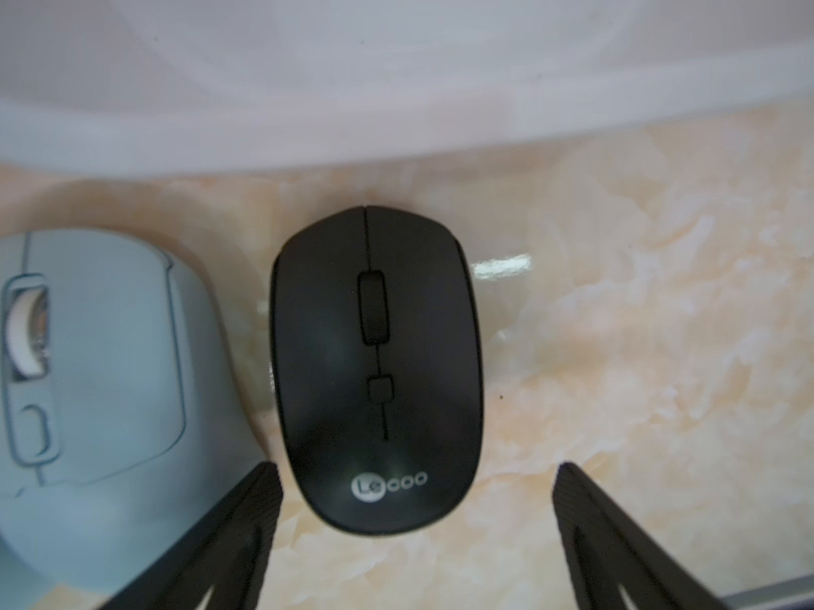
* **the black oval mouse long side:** 8.4 centimetres
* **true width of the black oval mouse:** 5.5 centimetres
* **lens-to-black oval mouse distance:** 8.7 centimetres
